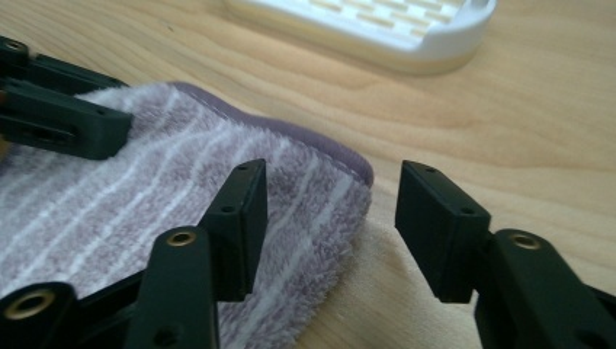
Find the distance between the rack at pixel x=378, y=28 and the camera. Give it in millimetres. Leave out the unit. 161
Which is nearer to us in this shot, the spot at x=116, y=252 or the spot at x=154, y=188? spot at x=116, y=252
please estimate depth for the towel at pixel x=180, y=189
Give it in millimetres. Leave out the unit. 121
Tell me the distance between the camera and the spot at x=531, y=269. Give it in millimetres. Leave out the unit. 56
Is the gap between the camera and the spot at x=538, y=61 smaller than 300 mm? yes
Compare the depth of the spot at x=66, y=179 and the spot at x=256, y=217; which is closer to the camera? spot at x=256, y=217
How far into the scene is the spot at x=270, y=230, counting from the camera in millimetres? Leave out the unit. 100
